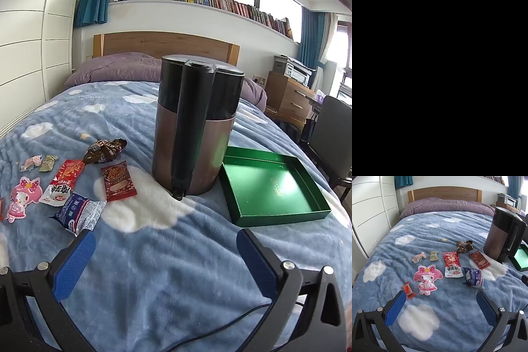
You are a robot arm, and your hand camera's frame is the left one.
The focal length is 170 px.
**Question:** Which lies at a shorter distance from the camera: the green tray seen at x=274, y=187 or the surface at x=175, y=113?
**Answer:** The surface at x=175, y=113

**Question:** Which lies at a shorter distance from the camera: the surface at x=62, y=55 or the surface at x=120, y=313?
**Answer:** The surface at x=120, y=313

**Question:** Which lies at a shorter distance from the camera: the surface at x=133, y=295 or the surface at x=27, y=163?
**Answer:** The surface at x=133, y=295

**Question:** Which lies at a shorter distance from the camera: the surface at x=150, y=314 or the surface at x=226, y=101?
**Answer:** The surface at x=150, y=314

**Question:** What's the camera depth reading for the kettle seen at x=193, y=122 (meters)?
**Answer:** 0.164 metres

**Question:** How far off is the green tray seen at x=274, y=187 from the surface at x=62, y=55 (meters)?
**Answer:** 2.006 metres

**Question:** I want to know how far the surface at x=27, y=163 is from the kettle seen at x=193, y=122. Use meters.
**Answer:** 0.401 metres

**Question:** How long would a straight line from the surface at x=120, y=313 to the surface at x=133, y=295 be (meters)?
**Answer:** 0.032 metres

